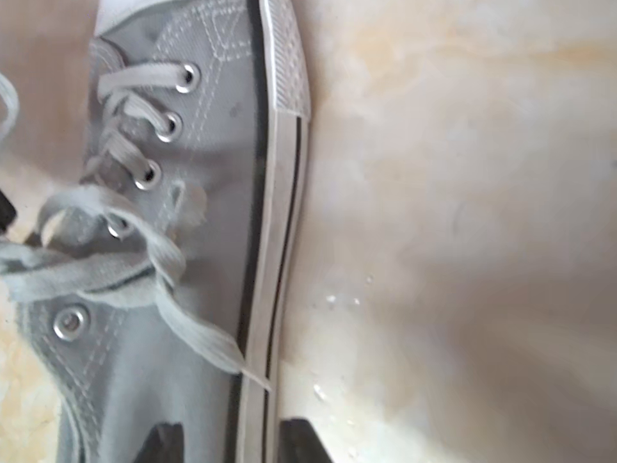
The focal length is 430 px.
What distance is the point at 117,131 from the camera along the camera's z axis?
134mm

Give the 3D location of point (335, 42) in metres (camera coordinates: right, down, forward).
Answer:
(0.008, -0.064, 0.159)

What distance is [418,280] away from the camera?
0.144 m

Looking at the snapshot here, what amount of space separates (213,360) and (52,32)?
0.724 ft

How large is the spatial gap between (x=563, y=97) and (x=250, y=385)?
120 mm

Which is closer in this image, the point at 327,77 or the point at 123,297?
the point at 123,297

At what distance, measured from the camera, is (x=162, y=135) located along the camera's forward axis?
0.440ft

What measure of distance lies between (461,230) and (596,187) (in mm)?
33

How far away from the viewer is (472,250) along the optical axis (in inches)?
5.47

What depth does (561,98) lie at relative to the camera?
0.133 m

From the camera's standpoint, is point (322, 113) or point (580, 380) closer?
point (580, 380)

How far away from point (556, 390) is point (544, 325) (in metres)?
0.016

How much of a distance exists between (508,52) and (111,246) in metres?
0.131

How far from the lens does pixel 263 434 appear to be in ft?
0.490

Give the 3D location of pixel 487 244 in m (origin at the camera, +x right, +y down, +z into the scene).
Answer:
(0.050, 0.003, 0.138)

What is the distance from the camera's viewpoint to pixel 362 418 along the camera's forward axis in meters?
0.148

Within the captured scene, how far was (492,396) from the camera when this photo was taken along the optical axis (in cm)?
13.5

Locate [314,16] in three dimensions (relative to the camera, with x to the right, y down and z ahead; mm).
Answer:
(1, -76, 162)

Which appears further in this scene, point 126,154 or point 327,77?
point 327,77

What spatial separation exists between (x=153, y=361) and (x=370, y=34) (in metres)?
0.125

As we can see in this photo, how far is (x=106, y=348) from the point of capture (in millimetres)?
125
